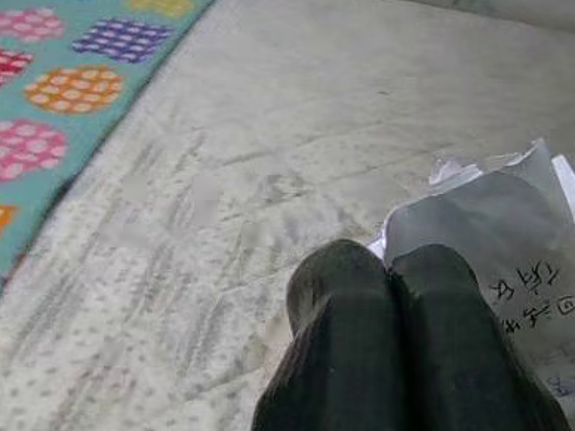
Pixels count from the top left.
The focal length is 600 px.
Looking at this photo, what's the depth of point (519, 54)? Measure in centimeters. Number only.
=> 108.1
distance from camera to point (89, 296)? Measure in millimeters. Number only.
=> 561
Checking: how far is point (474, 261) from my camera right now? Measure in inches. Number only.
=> 4.2
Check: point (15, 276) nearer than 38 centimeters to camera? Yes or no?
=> no
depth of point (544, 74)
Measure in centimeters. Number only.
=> 102.2
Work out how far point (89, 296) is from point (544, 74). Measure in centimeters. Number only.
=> 83.6
